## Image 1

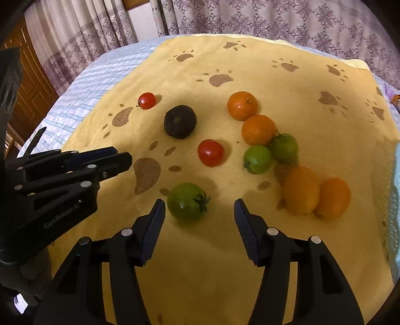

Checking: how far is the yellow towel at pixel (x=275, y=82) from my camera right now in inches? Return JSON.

{"estimate_in": 8.0}

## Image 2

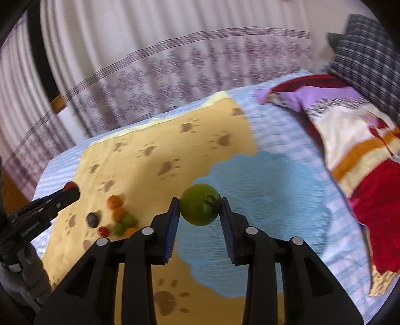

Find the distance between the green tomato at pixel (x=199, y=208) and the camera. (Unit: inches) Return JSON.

{"estimate_in": 4.2}

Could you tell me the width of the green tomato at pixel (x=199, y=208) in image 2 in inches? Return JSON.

{"estimate_in": 1.2}

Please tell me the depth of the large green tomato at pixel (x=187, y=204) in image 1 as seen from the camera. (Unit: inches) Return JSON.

{"estimate_in": 4.6}

